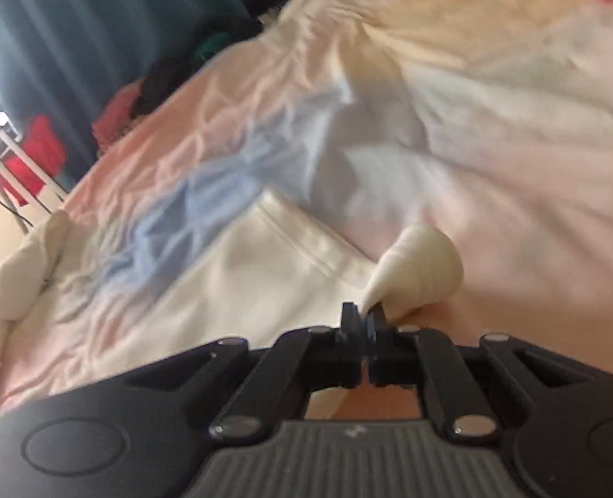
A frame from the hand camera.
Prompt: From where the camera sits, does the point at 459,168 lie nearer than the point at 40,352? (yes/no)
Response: yes

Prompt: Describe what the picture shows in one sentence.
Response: A black gripper is at a piece of cream fabric lying on a rumpled pastel sheet, with a blue curtain and red and dark items in the background.

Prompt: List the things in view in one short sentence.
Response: A black gripper, cream fabric, a pastel multicolored sheet, a blue curtain, a white metal frame, and some red and dark cloth are in view.

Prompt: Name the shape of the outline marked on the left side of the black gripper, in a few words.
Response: an oval

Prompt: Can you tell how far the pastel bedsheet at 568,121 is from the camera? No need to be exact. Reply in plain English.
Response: 25 centimetres.

